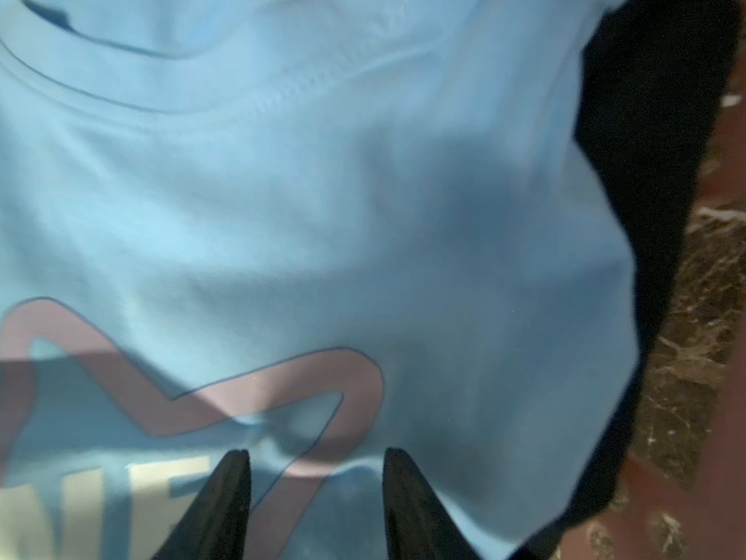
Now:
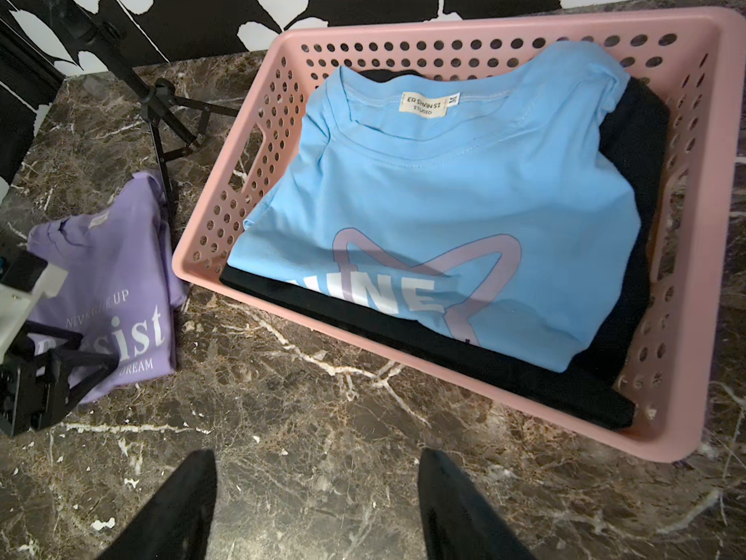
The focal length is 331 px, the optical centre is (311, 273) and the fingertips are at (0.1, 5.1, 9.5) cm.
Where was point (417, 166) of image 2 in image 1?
[174, 129]
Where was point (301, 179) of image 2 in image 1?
out of view
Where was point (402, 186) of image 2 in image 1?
[145, 182]
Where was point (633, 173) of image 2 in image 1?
[639, 201]
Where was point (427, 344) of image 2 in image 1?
out of view
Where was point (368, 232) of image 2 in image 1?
[83, 303]
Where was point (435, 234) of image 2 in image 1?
[228, 315]
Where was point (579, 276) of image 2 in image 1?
[506, 472]
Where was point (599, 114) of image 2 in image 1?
[589, 17]
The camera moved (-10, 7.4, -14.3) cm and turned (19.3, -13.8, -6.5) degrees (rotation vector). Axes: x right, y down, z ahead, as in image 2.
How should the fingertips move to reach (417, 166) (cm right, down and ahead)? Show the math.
In image 1: (174, 129)
Lens distortion: small
Without the rotation = (174, 129) rotated by (-19.3, 13.8, 6.5) degrees = (277, 245)
Shift in x = 277 - 417 = -140 px
Pixels from centre = 277 - 311 = -34 px
Depth = (focal length * move right - pixels from centre * move ahead) / shift = (331 * (-10) - (-34) * (-14.3)) / (-140) = (-3310 - 486.2) / (-140) = -3796.2 / (-140) = 27.1 cm
Right of the camera ≈ 8.7 cm
Down from the camera ≈ -8.2 cm
Offset = (right, down, depth) - fingertips = (8.7, -8.2, 27.1) - (0.1, 5.1, 9.5) = (8.6, -13.3, 17.6) cm
Would the fingertips close on that exact spot? no
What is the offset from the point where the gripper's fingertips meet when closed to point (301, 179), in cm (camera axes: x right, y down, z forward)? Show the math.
In image 1: out of view, so can't triangulate
Depth ≈ 29.7 cm
Right of the camera ≈ -0.9 cm
Down from the camera ≈ -7.9 cm
Offset = (right, down, depth) - fingertips = (-0.9, -7.9, 29.7) - (0.1, 5.1, 9.5) = (-1.0, -13.0, 20.2) cm
Would the fingertips close on that exact spot? no
